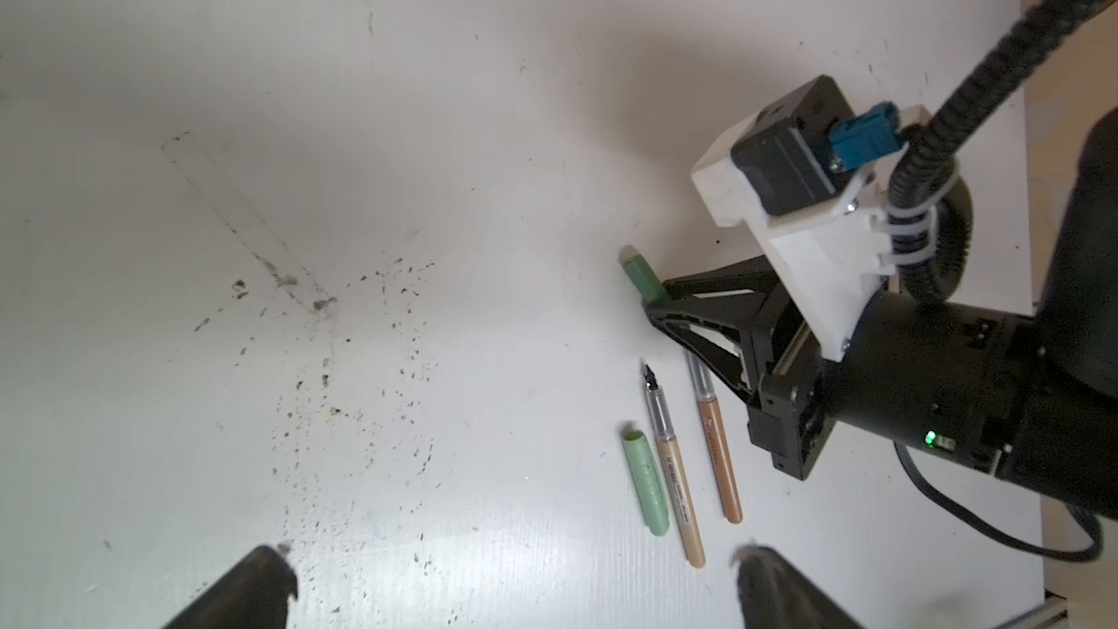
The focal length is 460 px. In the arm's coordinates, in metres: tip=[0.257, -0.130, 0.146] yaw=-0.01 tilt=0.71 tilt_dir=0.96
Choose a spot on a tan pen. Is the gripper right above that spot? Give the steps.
Tan pen: at (666, 439)
Spot straight below the gripper: (382, 459)
Offset right in the image ≈ 0.170 m
Offset up in the image ≈ -0.003 m
Image right, in the arm's axes = (cos(yaw), sin(yaw)) = (cos(-0.01), sin(-0.01)) = (1.000, -0.010)
Image up, in the arm's axes = (-sin(yaw), cos(yaw)) = (0.010, 1.000)
Move = offset right × image right + offset up × image up = 0.170 × (1.000, -0.010) + (-0.003) × (0.010, 1.000) = (0.170, -0.005) m
Target = tip + move = (0.257, -0.130) + (0.170, -0.005) = (0.427, -0.135) m
Distance to move = √(0.170² + (-0.005)²) = 0.170 m
Lined up (within 0.02 m)? 0.170 ≥ 0.02, so no
